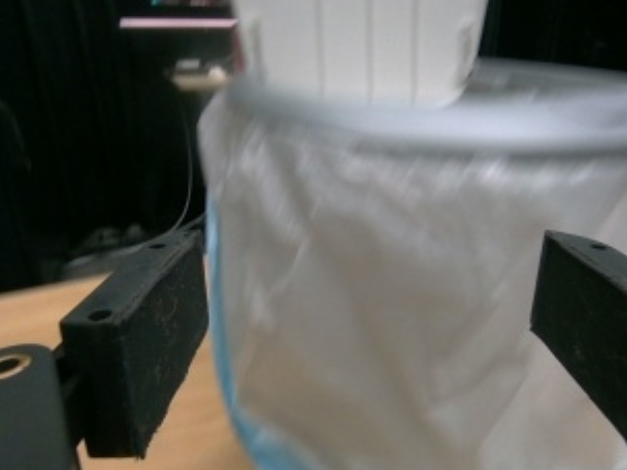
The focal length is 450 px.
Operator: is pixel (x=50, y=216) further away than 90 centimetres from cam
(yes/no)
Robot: yes
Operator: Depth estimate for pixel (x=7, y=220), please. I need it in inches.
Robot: Somewhere near 50.6 inches.
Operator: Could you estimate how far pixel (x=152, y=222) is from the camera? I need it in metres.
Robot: About 2.089 metres from the camera.
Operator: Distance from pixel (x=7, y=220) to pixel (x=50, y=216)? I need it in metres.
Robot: Roughly 0.417 metres in a straight line.
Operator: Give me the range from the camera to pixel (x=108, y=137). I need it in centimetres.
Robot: Roughly 190.8 centimetres.
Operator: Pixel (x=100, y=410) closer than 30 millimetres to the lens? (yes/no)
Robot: no
